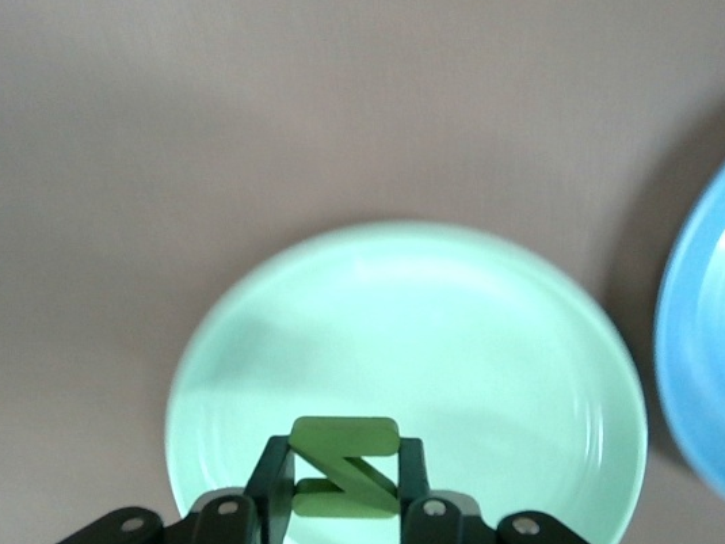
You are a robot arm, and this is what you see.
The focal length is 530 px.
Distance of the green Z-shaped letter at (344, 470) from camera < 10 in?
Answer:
yes
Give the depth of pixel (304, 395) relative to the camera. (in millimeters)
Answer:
233
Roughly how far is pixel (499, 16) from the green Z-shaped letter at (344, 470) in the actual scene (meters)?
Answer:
0.173
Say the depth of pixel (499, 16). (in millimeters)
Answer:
201
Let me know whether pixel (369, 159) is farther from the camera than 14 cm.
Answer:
yes
